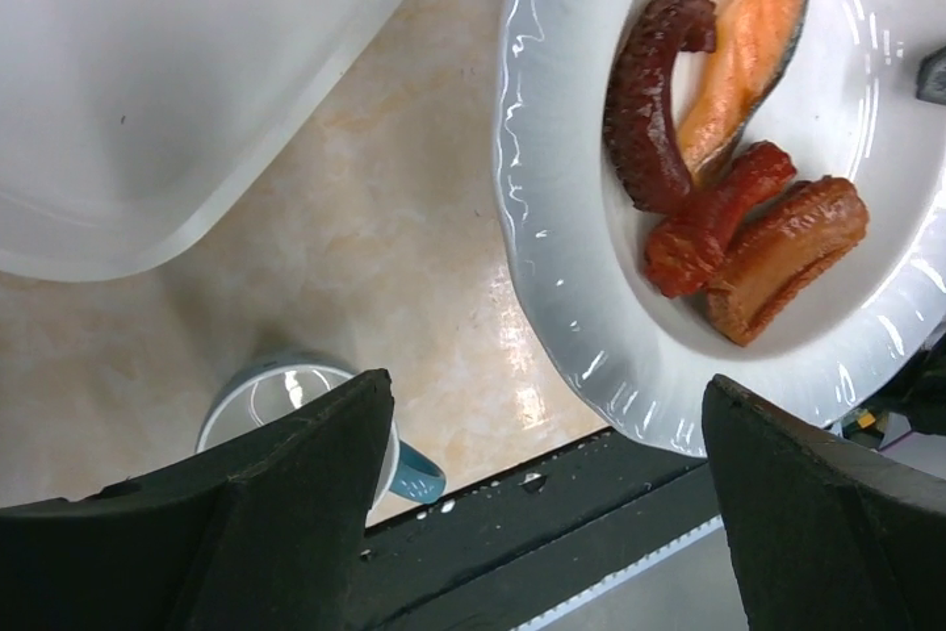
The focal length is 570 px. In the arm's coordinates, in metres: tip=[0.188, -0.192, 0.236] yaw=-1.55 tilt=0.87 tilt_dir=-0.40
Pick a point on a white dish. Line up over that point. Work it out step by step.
White dish: at (147, 99)
Spot straight below the gripper: (381, 315)
Gap right in the image ≈ -0.115 m
Gap up in the image ≈ 0.114 m
Image right, in the arm's axes = (cos(yaw), sin(yaw)) = (cos(-1.55), sin(-1.55)) = (0.021, -1.000)
Image up, in the arm's axes = (-sin(yaw), cos(yaw)) = (1.000, 0.021)
Move = gap right × image right + gap up × image up = -0.115 × (0.021, -1.000) + 0.114 × (1.000, 0.021) = (0.112, 0.117) m
Goal = tip + move = (0.188, -0.192) + (0.112, 0.117) = (0.300, -0.075) m
Length of the move = √(0.112² + 0.117²) = 0.162 m
Lined up already (within 0.02 m)? 0.162 ≥ 0.02, so no
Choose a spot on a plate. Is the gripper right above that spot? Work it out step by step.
Plate: at (928, 157)
Spot straight below the gripper: (381, 315)
Gap right in the image ≈ 0.154 m
Gap up in the image ≈ 0.071 m
Image right, in the arm's axes = (cos(yaw), sin(yaw)) = (cos(-1.55), sin(-1.55)) = (0.021, -1.000)
Image up, in the arm's axes = (-sin(yaw), cos(yaw)) = (1.000, 0.021)
Move = gap right × image right + gap up × image up = 0.154 × (0.021, -1.000) + 0.071 × (1.000, 0.021) = (0.074, -0.153) m
Goal = tip + move = (0.188, -0.192) + (0.074, -0.153) = (0.262, -0.345) m
Length of the move = √(0.074² + (-0.153)²) = 0.170 m
Lined up (within 0.02 m)? 0.170 ≥ 0.02, so no
